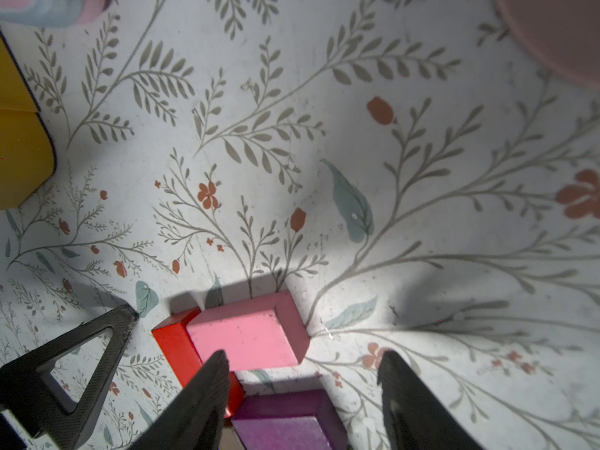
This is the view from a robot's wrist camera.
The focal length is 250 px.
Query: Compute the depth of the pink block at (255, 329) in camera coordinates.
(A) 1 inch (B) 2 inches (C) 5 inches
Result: (C)
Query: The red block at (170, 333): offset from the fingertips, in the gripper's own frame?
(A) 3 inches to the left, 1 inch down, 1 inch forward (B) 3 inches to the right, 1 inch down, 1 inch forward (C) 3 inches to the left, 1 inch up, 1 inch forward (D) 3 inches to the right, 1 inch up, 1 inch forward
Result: (A)
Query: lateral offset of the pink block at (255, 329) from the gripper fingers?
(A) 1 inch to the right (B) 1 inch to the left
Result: (B)
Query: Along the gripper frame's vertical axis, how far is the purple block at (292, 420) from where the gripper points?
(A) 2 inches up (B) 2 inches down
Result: (B)
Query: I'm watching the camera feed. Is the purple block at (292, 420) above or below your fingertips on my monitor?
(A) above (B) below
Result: (B)
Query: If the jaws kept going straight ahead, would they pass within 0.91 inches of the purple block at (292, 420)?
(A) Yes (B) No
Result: (B)
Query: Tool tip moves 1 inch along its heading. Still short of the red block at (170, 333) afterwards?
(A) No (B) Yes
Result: (B)
